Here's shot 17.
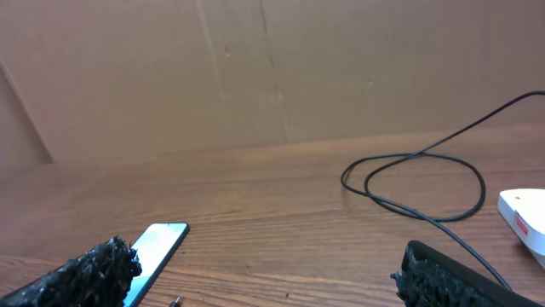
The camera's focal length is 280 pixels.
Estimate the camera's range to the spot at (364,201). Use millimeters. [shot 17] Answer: Approx. 398 mm
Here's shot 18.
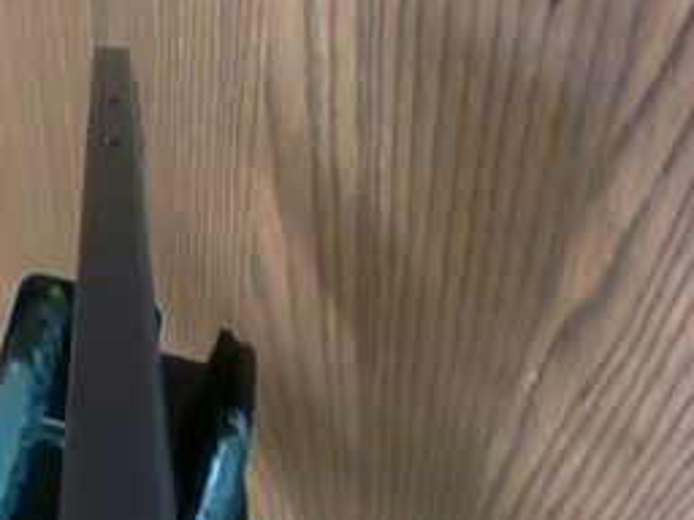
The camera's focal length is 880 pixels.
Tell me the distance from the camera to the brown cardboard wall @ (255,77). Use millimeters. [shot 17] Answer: Approx. 611 mm
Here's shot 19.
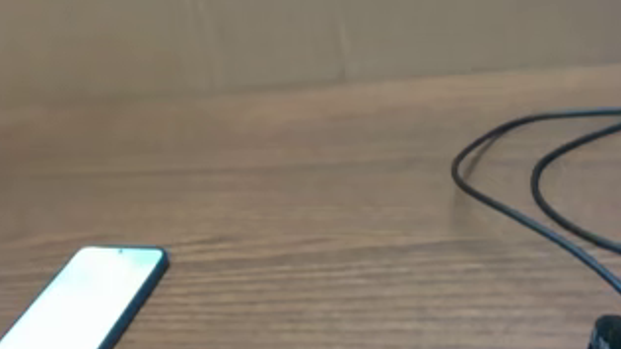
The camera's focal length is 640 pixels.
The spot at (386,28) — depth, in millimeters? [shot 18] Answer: Approx. 288 mm
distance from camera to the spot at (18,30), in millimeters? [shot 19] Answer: Approx. 725 mm
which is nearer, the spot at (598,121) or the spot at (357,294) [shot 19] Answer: The spot at (357,294)
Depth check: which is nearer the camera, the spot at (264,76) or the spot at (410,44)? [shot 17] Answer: The spot at (410,44)
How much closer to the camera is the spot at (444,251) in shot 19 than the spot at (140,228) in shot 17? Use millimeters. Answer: 65 mm
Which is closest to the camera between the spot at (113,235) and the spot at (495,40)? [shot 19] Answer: The spot at (113,235)
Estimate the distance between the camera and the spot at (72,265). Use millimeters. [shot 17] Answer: Approx. 69 mm
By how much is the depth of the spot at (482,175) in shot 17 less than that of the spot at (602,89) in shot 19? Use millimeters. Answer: 144 mm
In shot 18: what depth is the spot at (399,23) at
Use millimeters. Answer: Approx. 284 mm
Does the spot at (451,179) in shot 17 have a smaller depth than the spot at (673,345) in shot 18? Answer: No
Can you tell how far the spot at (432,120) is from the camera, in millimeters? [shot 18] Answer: Approx. 294 mm
